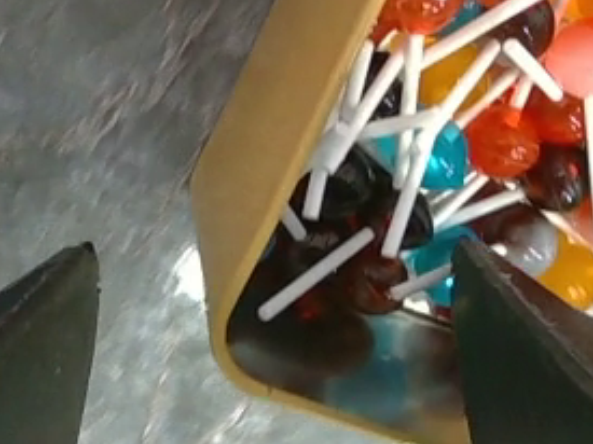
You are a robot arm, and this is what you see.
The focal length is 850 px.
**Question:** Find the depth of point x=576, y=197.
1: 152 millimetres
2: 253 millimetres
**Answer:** 1

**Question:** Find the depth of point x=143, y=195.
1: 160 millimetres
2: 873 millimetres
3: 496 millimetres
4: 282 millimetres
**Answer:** 1

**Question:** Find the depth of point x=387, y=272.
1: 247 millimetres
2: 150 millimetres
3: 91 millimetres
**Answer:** 2

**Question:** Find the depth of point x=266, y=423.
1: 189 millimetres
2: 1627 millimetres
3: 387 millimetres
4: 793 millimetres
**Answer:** 1

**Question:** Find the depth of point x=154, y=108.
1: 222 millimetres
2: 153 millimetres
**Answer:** 2

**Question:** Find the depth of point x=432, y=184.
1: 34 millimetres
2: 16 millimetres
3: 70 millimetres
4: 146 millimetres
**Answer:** 4

